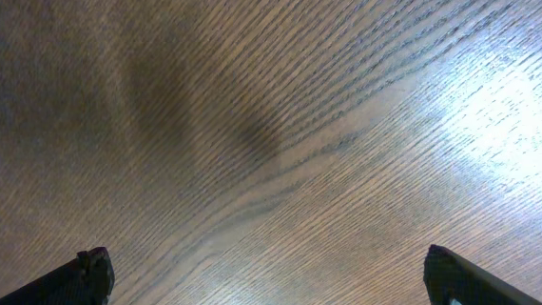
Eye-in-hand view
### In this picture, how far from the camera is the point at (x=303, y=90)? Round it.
5 in

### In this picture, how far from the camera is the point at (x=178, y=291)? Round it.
7 in

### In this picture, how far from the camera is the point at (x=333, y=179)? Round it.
6 in

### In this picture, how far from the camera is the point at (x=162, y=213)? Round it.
6 in

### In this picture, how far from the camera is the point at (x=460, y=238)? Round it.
7 in

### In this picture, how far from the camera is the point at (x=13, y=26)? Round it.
5 in

